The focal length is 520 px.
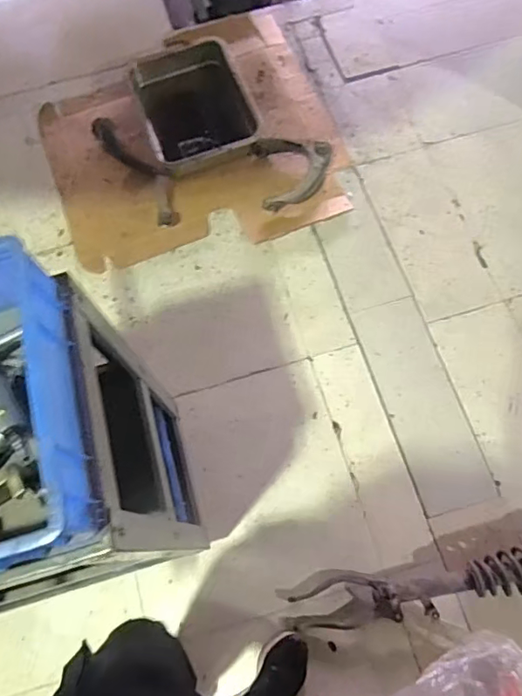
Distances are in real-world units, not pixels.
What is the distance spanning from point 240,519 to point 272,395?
32.1cm

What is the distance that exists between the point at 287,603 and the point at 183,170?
3.959 feet

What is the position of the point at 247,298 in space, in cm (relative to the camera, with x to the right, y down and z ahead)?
(-3.8, -13.8, 146.2)

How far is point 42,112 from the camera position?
1689 millimetres

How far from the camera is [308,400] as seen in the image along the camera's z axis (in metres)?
1.370

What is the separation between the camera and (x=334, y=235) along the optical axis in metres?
1.517

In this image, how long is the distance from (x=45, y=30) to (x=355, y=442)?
168.0 centimetres

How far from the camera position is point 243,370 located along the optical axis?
1.410 meters

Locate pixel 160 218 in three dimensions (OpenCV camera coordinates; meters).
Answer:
(-0.293, -0.376, 1.521)

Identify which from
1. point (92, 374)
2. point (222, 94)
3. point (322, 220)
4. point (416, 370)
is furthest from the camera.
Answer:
point (222, 94)

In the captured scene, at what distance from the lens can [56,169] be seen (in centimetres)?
162.0

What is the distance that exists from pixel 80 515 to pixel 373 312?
1.039 metres

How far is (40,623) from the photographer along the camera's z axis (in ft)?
4.115

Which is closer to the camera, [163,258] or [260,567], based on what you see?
[260,567]

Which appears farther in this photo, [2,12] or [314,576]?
[2,12]

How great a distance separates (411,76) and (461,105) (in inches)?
7.52

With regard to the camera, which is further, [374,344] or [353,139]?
[353,139]

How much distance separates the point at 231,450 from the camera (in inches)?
52.60

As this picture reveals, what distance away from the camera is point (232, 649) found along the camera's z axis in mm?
1186

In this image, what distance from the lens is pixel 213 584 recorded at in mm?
1239

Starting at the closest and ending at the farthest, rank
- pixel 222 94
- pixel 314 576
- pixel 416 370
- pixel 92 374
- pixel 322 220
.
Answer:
pixel 92 374 → pixel 314 576 → pixel 416 370 → pixel 322 220 → pixel 222 94

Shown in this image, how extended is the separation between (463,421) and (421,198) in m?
0.654

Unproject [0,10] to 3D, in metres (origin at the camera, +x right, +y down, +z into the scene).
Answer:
(-0.904, -1.171, 1.819)
